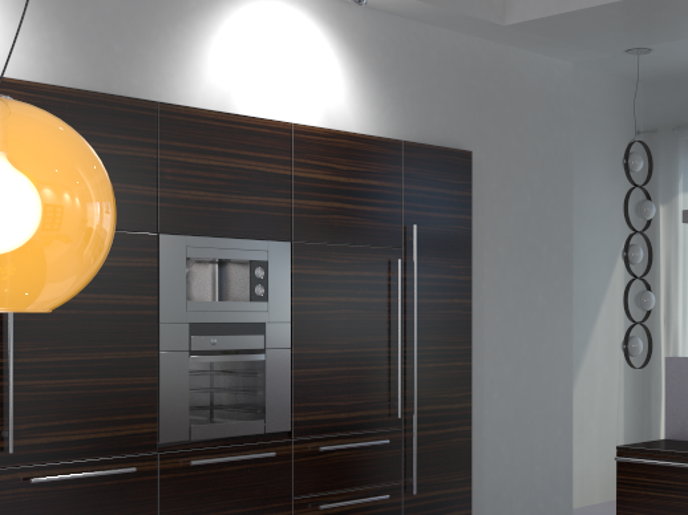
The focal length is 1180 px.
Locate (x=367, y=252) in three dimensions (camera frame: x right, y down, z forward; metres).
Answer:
(0.13, -0.02, 6.35)

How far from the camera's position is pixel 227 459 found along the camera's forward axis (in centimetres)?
560

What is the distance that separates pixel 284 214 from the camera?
5.97 m

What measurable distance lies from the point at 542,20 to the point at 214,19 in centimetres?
198

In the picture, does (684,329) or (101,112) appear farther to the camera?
(684,329)

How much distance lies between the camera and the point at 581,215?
30.5 ft

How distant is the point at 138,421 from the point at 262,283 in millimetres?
952

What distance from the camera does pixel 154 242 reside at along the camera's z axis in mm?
5433

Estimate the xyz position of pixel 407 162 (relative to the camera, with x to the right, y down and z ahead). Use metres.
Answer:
(0.35, -0.53, 6.59)

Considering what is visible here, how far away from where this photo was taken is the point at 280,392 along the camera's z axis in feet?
19.4

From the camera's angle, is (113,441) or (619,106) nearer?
(113,441)

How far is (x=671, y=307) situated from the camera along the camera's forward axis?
31.4 ft

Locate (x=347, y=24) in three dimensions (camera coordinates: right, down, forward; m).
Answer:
(0.02, -1.24, 6.40)

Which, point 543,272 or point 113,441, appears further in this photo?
point 543,272

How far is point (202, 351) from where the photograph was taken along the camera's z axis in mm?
6168

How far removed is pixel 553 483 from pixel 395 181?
7.86 feet

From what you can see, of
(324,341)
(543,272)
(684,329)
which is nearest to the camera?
(324,341)

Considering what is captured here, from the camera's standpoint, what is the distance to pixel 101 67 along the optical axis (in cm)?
536

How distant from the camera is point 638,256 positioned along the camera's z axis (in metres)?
8.54

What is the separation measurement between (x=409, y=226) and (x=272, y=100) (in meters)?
1.10

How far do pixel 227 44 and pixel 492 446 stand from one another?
292cm

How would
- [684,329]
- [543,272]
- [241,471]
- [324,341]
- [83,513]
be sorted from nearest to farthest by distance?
[83,513] < [241,471] < [324,341] < [543,272] < [684,329]

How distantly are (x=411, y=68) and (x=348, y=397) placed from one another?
191cm
